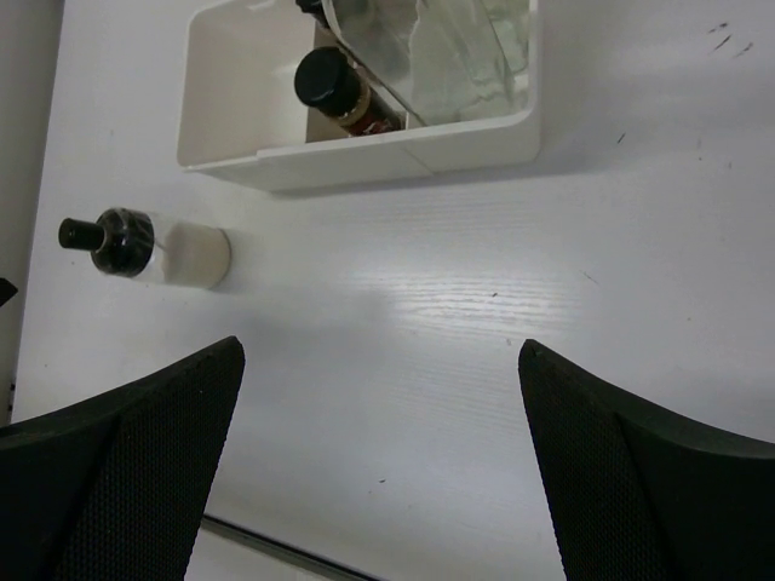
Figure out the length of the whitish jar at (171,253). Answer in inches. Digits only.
5.8
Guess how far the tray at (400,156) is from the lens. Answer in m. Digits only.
0.334
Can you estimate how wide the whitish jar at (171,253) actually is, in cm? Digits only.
5.9
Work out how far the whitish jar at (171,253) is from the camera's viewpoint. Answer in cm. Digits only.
42.0
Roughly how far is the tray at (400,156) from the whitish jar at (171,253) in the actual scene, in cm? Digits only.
22.9
